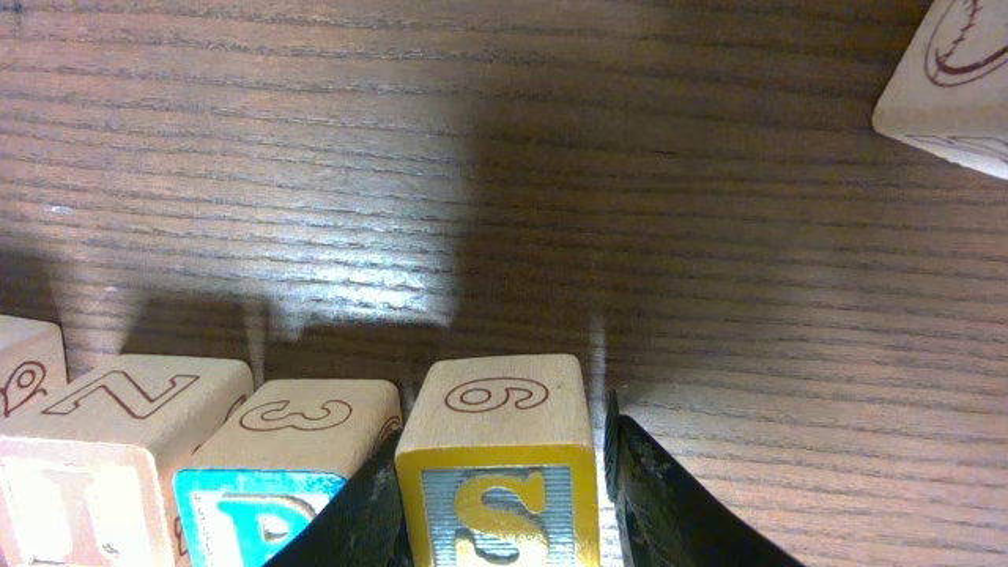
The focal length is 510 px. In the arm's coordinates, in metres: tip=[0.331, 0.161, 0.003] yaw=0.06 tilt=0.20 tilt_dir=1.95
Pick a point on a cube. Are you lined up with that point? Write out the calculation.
Cube: pixel (495, 454)
Going straight down, the gripper lands at: (497, 468)
Offset right in the image: about 0.001 m
Offset up in the image: about 0.013 m
Image right, in the arm's axes = (cos(yaw), sin(yaw)) = (cos(0.06), sin(0.06)) = (0.998, 0.060)
Image up, in the arm's axes = (-sin(yaw), cos(yaw)) = (-0.060, 0.998)
Move = offset right * image right + offset up * image up = 0.001 * (0.998, 0.060) + 0.013 * (-0.060, 0.998) = (0.000, 0.013) m
New position = tip + move = (0.331, 0.161) + (0.000, 0.013) = (0.331, 0.174) m
Length of the move = sqrt(0.000^2 + 0.013^2) = 0.013 m
Lined up (within 0.02 m)? 0.013 < 0.02, so yes
